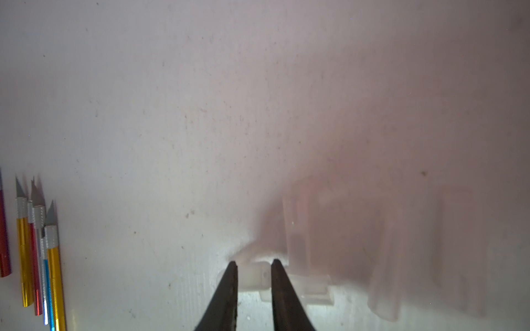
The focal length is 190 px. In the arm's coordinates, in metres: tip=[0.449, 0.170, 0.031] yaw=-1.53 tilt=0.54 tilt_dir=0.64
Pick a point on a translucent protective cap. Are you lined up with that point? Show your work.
Translucent protective cap: pixel (254, 276)
Where the gripper would land: (267, 252)
Error right in the image ≈ -0.009 m
Error up in the image ≈ -0.016 m
Image right, in the arm's axes = (cos(yaw), sin(yaw)) = (cos(-1.53), sin(-1.53)) = (0.041, -0.999)
Image up, in the arm's axes = (-sin(yaw), cos(yaw)) = (0.999, 0.041)
Move = error right · image right + error up · image up = -0.009 · (0.041, -0.999) + (-0.016) · (0.999, 0.041) = (-0.016, 0.008) m
Goal = tip + move = (0.449, 0.170) + (-0.016, 0.008) = (0.433, 0.178) m
Length of the move = √((-0.016)² + 0.008²) = 0.018 m
Lined up (within 0.02 m)? 0.018 < 0.02, so yes
